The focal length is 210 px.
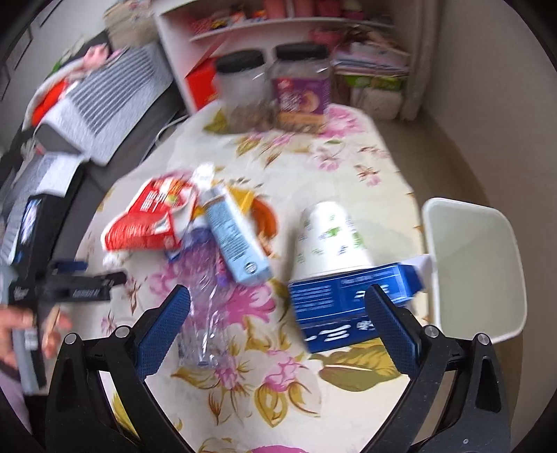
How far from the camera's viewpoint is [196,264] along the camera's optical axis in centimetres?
26.7

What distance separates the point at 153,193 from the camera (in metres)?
0.249

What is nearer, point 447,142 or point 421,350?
point 421,350

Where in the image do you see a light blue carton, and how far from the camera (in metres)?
(237,240), 0.212 metres

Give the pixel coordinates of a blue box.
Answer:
(348, 303)

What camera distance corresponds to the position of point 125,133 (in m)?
0.646

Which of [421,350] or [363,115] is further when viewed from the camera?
[363,115]

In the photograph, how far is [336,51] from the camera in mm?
652

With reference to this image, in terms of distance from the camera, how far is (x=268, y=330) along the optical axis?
0.214 metres

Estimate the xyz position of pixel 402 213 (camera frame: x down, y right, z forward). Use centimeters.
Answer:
(-1.9, 17.5, 26.7)

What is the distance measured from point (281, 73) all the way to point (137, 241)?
321 mm

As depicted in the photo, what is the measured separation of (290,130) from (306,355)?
0.369 metres

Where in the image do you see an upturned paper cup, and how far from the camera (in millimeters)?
(331, 240), 204 millimeters

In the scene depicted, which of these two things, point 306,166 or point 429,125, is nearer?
point 306,166

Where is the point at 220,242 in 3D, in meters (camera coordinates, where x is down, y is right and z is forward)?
(0.016, -0.061, 0.216)

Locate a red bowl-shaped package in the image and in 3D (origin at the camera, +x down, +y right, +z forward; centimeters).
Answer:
[146,223], at (-0.4, -13.7, 19.1)

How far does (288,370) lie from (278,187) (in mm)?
244

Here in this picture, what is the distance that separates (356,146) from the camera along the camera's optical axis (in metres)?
0.346

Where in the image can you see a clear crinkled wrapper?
[204, 314]

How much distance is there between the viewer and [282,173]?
0.331 metres

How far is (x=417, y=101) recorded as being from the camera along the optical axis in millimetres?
660

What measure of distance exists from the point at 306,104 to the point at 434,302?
0.354 m
